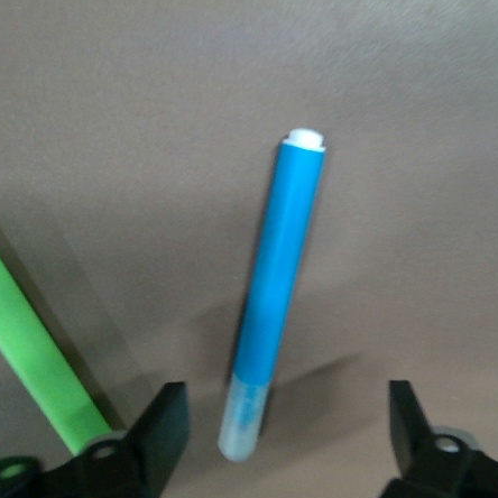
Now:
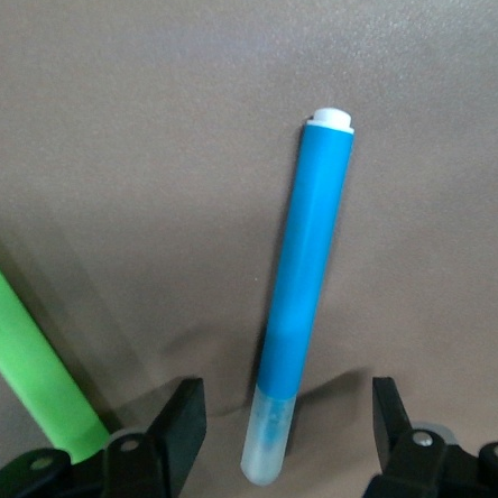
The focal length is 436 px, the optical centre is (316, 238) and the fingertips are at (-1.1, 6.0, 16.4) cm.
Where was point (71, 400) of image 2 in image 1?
[65, 380]
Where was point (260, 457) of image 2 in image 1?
[236, 436]
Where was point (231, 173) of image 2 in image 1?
[215, 182]
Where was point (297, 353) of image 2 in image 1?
[271, 345]
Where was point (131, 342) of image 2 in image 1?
[122, 331]
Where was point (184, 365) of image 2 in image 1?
[169, 352]
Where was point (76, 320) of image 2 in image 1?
[72, 309]
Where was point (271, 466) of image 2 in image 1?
[246, 444]
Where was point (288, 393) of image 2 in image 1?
[261, 380]
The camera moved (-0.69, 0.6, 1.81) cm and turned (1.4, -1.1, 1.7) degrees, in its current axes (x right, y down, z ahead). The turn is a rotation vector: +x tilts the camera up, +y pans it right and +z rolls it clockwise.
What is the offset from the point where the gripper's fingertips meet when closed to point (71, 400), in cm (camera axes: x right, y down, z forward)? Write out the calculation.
In image 1: (65, 380)
Lens distortion: small
Corrected for the turn = (65, 380) rotated by (-1.4, 1.1, -1.7) degrees = (78, 398)
Disparity in x = 78 − 71 = 7 px, too small to triangulate
Depth ≈ 14.4 cm
Right of the camera = (x − centre x) × depth / focal length = (71 − 316) × 14.4 / 436 = -8.1 cm
Down from the camera = (y − centre y) × depth / focal length = (400 − 238) × 14.4 / 436 = 5.4 cm
From the fingertips = (right, down, depth) − fingertips = (-8.1, 5.4, 14.4) − (-1.1, 6.0, 16.4) = (-7.0, -0.6, -2.0) cm
Is that point where the fingertips would close? no
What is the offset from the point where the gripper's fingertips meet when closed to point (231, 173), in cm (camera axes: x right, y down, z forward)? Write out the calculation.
In image 1: (215, 182)
Lens distortion: small
Corrected for the turn = (215, 182) rotated by (-1.4, 1.1, -1.7) degrees = (223, 196)
Disparity in y = 196 − 173 = 23 px
Pixels from centre = 196 − 238 = -42 px
Depth = (focal length × move down − pixels from centre × move ahead) / disparity = (436 × 0.6 − (-42) × 1.81) / 23 = (261.6 − (-76.02)) / 23 = 337.62 / 23 = 14.7 cm
Right of the camera = (x − centre x) × depth / focal length = (231 − 316) × 14.7 / 436 = -2.9 cm
Down from the camera = (y − centre y) × depth / focal length = (173 − 238) × 14.7 / 436 = -2.2 cm
From the fingertips = (right, down, depth) − fingertips = (-2.9, -2.2, 14.7) − (-1.1, 6.0, 16.4) = (-1.8, -8.2, -1.7) cm
Is that point where the fingertips would close? no
